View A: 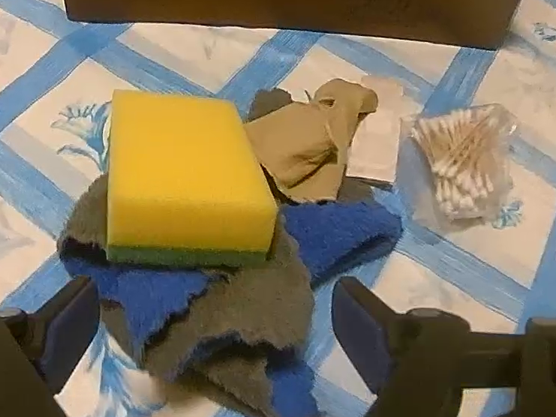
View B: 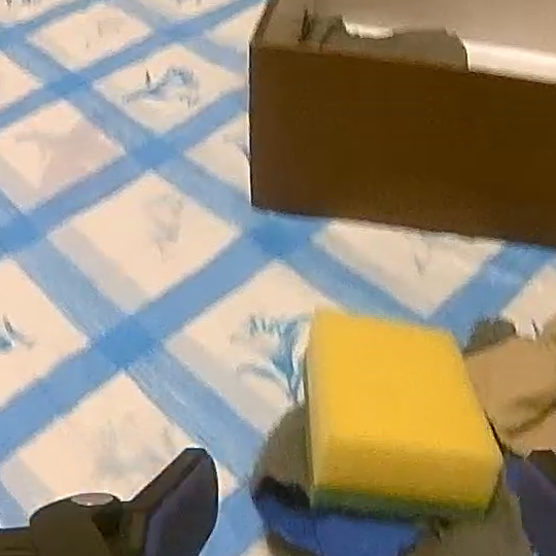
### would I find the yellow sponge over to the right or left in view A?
left

